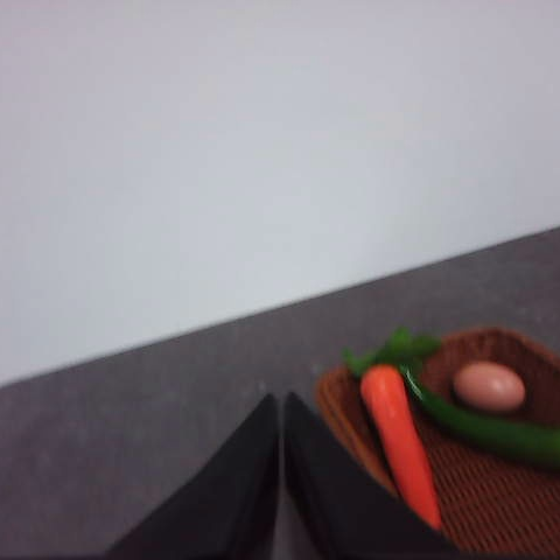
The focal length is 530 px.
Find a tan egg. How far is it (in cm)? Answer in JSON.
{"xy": [489, 387], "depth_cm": 44.8}
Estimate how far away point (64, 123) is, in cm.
65.1
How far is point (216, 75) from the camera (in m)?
0.67
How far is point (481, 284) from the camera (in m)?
0.73
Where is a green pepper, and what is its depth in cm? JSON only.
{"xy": [506, 434], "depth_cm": 40.4}
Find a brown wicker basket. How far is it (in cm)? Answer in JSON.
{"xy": [553, 490], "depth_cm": 37.9}
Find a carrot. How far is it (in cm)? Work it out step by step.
Pixel: (401, 439)
Opposite edges: (385, 455), (421, 443)
Size in the image = √((421 − 385)² + (455 − 443)²) = 38 px
Real size ≈ 2.9 cm
Depth = focal length × real size ÷ size in the image = 530 × 2.9 ÷ 38 = 40.4 cm
